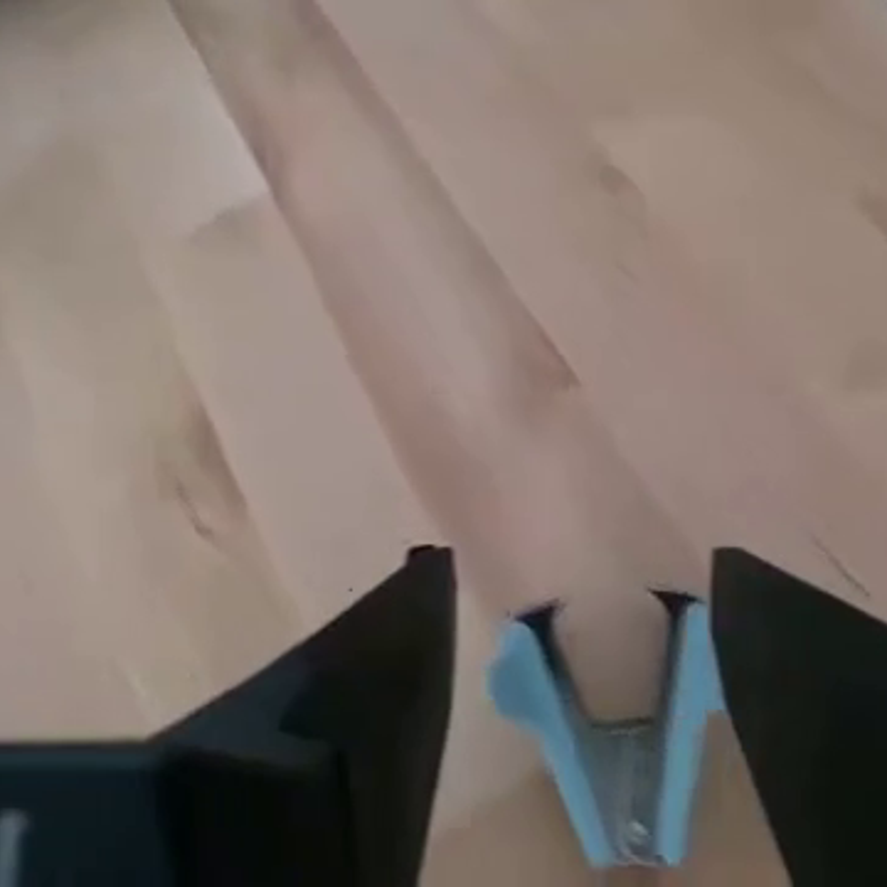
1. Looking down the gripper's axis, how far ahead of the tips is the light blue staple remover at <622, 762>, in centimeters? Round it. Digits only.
4
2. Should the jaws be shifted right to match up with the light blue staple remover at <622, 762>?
yes
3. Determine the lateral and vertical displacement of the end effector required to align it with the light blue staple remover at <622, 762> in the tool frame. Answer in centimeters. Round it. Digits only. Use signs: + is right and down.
(1, 6)
